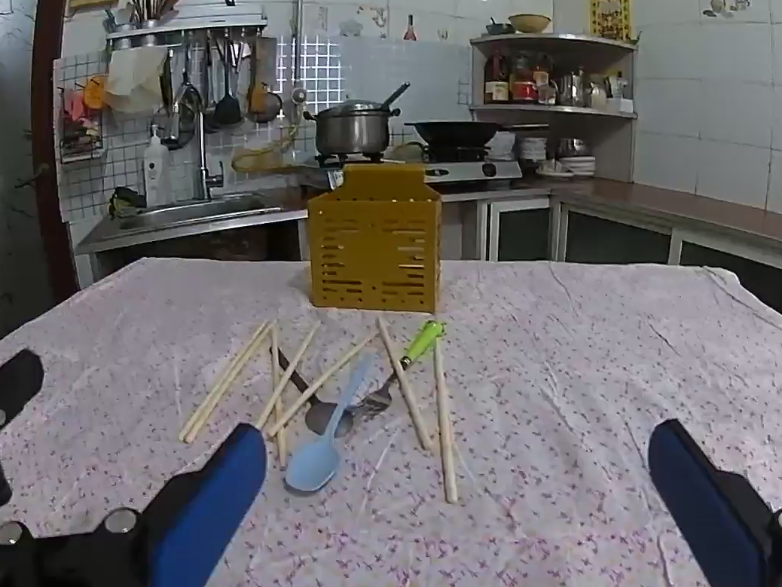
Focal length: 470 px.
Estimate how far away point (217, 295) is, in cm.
56.5
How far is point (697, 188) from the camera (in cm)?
171.5
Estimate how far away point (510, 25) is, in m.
1.827
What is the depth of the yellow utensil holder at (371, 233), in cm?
56.0
